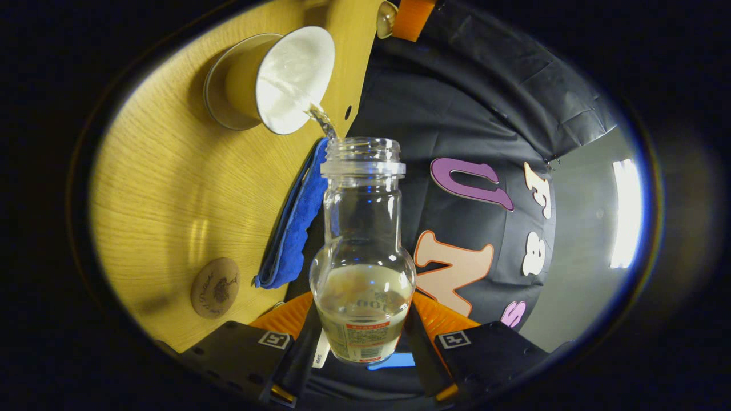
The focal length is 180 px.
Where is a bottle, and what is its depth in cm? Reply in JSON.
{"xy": [362, 245], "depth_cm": 9.1}
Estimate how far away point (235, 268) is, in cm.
18.2
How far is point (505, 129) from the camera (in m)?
0.67
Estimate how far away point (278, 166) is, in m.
0.24
